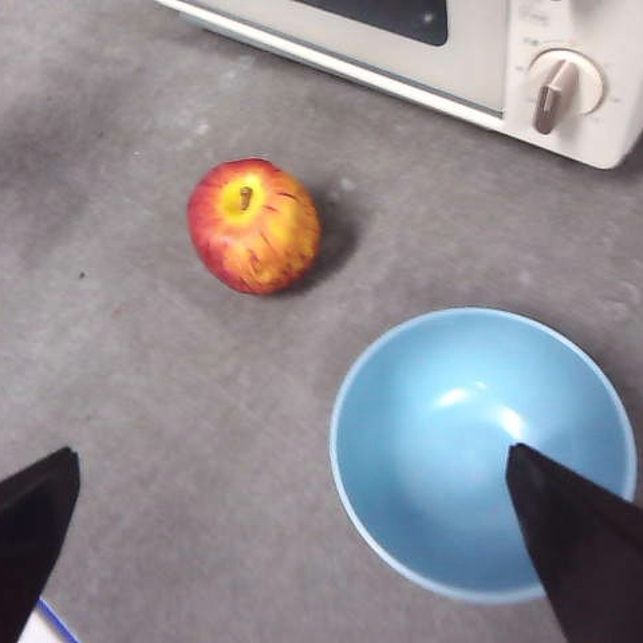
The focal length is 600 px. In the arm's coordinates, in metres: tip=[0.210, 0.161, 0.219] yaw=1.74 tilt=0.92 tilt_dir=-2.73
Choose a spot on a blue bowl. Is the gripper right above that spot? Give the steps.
Blue bowl: pixel (481, 448)
Going straight down, the gripper lands at: (393, 560)
Gap right in the image ≈ 0.041 m
Gap up in the image ≈ 0.057 m
Image right, in the arm's axes = (cos(yaw), sin(yaw)) = (cos(1.74), sin(1.74)) = (-0.168, 0.986)
Image up, in the arm's axes = (-sin(yaw), cos(yaw)) = (-0.986, -0.168)
Move = gap right × image right + gap up × image up = 0.041 × (-0.168, 0.986) + 0.057 × (-0.986, -0.168) = (-0.063, 0.031) m
New position = tip + move = (0.210, 0.161) + (-0.063, 0.031) = (0.147, 0.192) m
Distance to move = √((-0.063)² + 0.031²) = 0.070 m
Lined up (within 0.02 m)? 0.070 ≥ 0.02, so no
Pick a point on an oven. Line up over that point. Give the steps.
Oven: pixel (484, 54)
Going straight down, the gripper lands at: (393, 560)
Gap right in the image ≈ 0.068 m
Gap up in the image ≈ 0.235 m
Image right, in the arm's axes = (cos(yaw), sin(yaw)) = (cos(1.74), sin(1.74)) = (-0.168, 0.986)
Image up, in the arm's axes = (-sin(yaw), cos(yaw)) = (-0.986, -0.168)
Move = gap right × image right + gap up × image up = 0.068 × (-0.168, 0.986) + 0.235 × (-0.986, -0.168) = (-0.243, 0.028) m
New position = tip + move = (0.210, 0.161) + (-0.243, 0.028) = (-0.033, 0.189) m
Distance to move = √((-0.243)² + 0.028²) = 0.245 m
Lined up before the move (within 0.02 m)? 0.245 ≥ 0.02, so no
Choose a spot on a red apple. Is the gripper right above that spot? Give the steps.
Red apple: pixel (255, 224)
Going straight down, the gripper lands at: (393, 560)
Gap right in the image ≈ -0.058 m
Gap up in the image ≈ 0.165 m
Image right, in the arm's axes = (cos(yaw), sin(yaw)) = (cos(1.74), sin(1.74)) = (-0.168, 0.986)
Image up, in the arm's axes = (-sin(yaw), cos(yaw)) = (-0.986, -0.168)
Move = gap right × image right + gap up × image up = -0.058 × (-0.168, 0.986) + 0.165 × (-0.986, -0.168) = (-0.153, -0.085) m
New position = tip + move = (0.210, 0.161) + (-0.153, -0.085) = (0.057, 0.076) m
Distance to move = √((-0.153)² + (-0.085)²) = 0.175 m
Lined up (within 0.02 m)? 0.175 ≥ 0.02, so no
